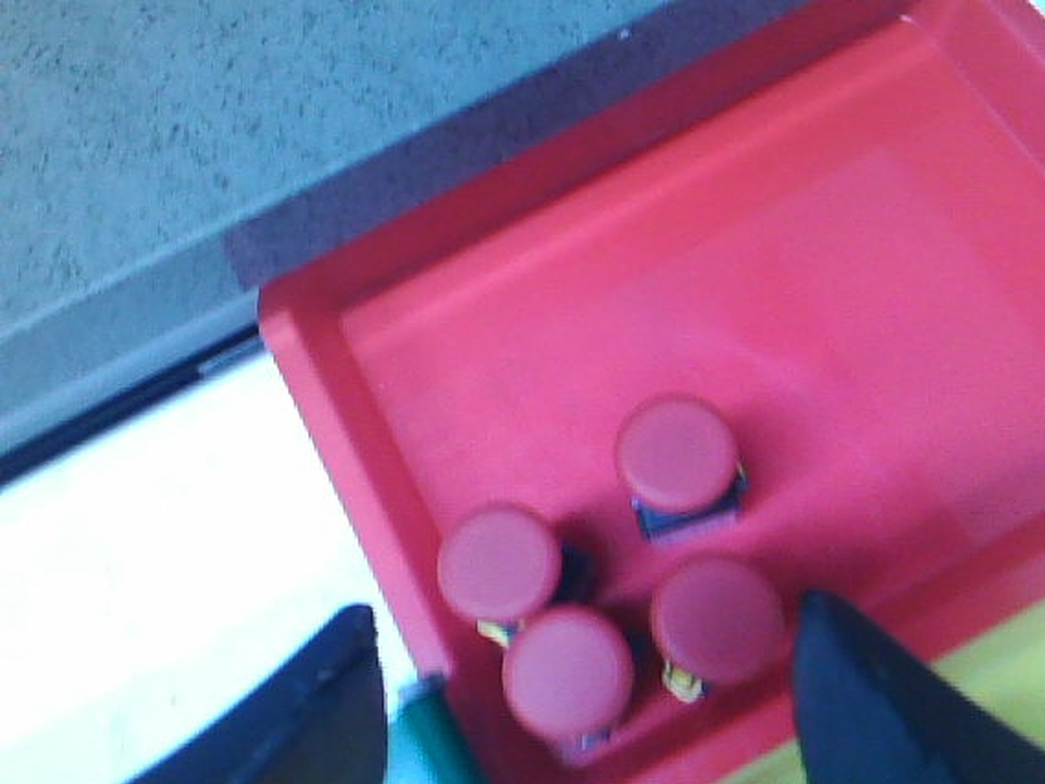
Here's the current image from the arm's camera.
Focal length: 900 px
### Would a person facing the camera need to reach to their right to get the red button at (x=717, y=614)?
no

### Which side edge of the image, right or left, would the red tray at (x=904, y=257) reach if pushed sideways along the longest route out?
left

